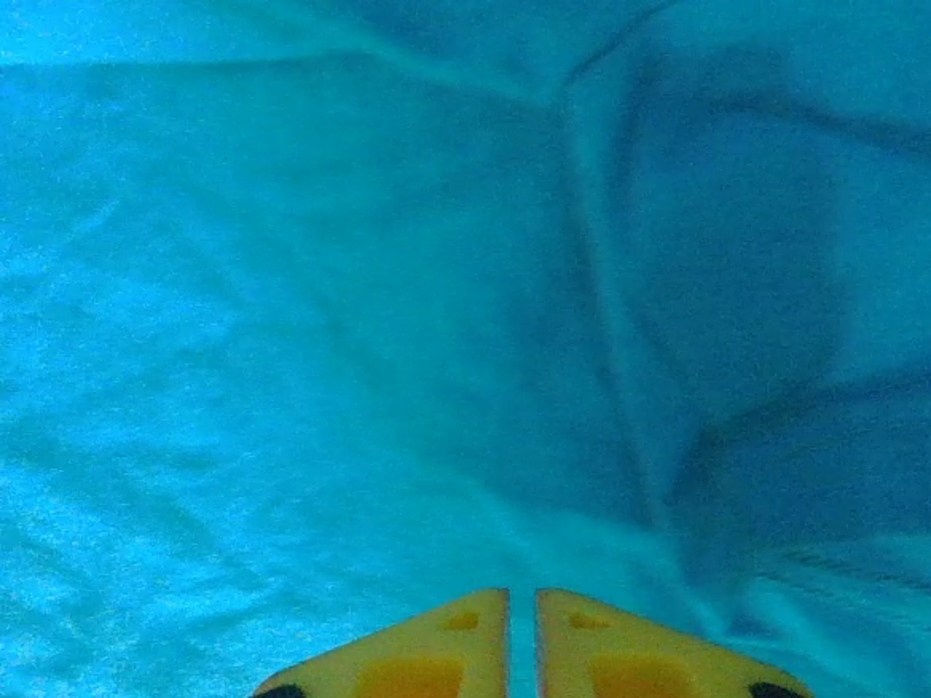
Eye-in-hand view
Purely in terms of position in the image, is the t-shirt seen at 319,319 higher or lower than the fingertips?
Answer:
higher
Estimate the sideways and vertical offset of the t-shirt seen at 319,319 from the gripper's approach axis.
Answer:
left by 3.7cm, up by 3.3cm
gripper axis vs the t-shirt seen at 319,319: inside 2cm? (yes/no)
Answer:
no
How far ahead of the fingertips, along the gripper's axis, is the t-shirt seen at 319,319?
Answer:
4.1cm
